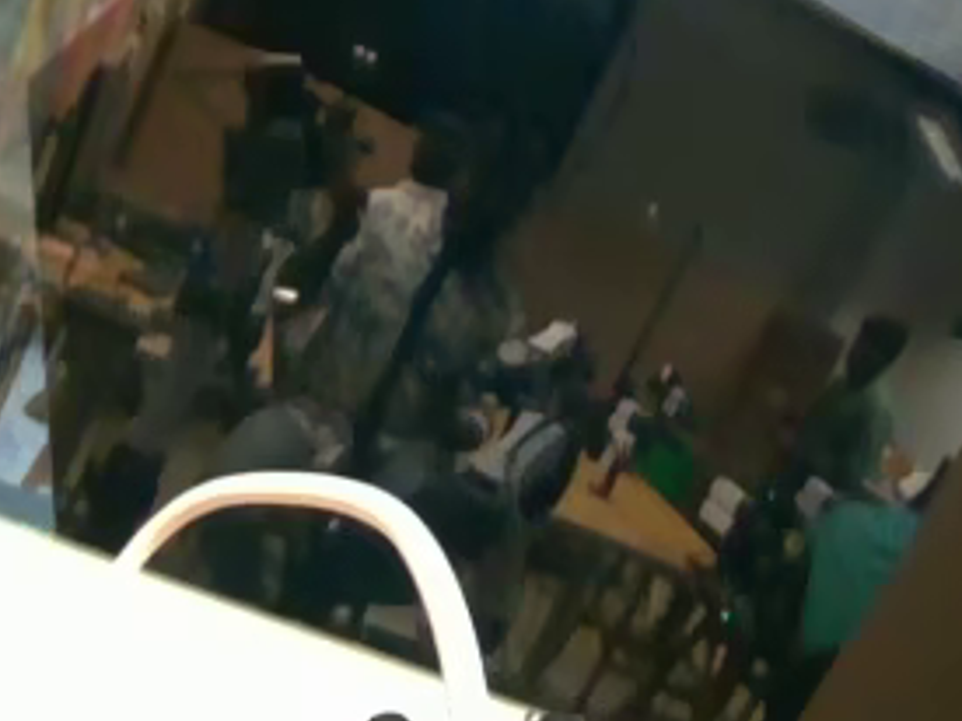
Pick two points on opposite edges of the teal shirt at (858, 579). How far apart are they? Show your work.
True size ~ 8.7 cm
Opposite edges: (851, 634), (868, 505)
Size in pixels = sqrt((868 - 851)**2 + (634 - 505)**2) = 130 px
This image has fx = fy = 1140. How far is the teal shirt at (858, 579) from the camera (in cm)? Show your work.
Distance = focal length * true size / size in pixels = 1140 * 8.7 / 130 = 76.3 cm
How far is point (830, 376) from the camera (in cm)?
70.8
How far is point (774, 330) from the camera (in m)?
0.70
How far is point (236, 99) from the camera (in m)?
0.63
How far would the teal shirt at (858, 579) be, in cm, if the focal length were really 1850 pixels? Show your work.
Distance = focal length * true size / size in pixels = 1850 * 8.7 / 130 = 123.8 cm
